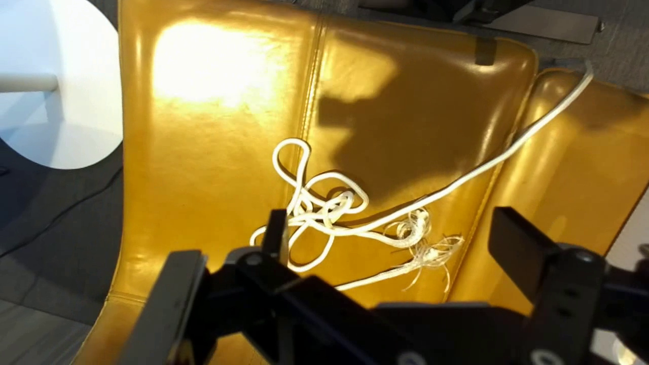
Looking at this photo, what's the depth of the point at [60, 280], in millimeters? 1410 mm
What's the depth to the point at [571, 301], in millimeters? 87 mm
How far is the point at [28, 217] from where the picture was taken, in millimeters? 1361 mm
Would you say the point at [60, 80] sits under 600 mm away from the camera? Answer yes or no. no
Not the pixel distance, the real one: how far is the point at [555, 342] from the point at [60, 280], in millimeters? 1729 mm
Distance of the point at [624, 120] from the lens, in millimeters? 381 mm
